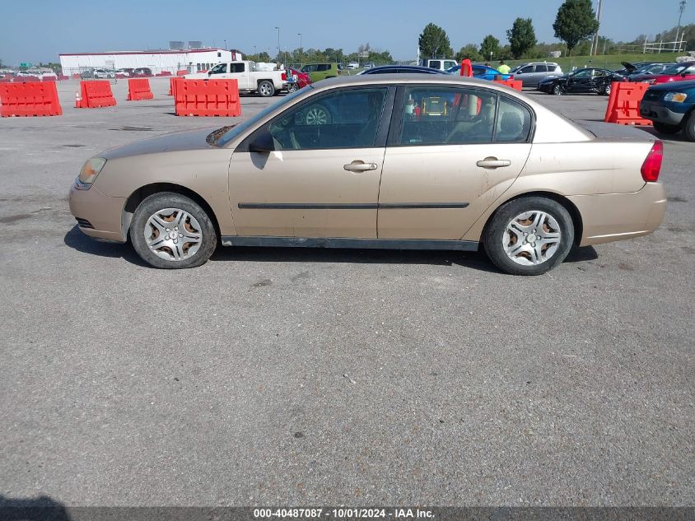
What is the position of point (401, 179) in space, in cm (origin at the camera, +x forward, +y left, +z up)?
(455, -44, 65)

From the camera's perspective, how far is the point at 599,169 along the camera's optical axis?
4.56 metres

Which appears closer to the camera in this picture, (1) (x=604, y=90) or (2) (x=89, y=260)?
(2) (x=89, y=260)

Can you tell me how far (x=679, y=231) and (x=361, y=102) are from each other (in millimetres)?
3889

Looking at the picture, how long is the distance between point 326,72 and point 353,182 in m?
31.4

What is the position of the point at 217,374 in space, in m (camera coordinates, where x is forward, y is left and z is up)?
(3.32, 0.77, -0.67)

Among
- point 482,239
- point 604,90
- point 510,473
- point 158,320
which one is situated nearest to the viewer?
point 510,473

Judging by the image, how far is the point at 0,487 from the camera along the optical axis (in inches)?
95.9

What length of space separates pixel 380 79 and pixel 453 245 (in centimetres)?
154

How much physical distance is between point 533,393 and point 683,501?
0.90 m

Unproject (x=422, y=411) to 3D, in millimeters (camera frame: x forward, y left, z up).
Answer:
(2974, -395, -802)

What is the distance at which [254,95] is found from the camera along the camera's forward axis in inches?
1221

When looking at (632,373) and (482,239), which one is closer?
(632,373)

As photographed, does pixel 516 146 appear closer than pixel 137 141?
Yes

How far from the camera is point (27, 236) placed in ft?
19.4

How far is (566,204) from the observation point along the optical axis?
468 centimetres

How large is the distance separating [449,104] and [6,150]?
34.8 feet

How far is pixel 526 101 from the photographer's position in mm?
4663

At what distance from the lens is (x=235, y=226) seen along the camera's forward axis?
480cm

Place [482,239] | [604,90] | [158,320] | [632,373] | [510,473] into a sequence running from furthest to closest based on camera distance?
[604,90] → [482,239] → [158,320] → [632,373] → [510,473]

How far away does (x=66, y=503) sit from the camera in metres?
2.36

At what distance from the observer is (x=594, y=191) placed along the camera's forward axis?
4.59m

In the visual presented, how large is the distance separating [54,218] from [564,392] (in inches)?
233
